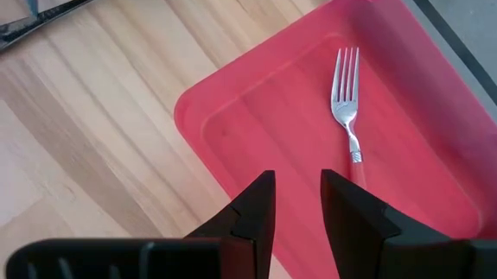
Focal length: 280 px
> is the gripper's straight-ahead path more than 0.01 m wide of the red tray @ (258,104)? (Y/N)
Y
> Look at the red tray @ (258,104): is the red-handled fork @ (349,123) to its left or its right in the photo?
right
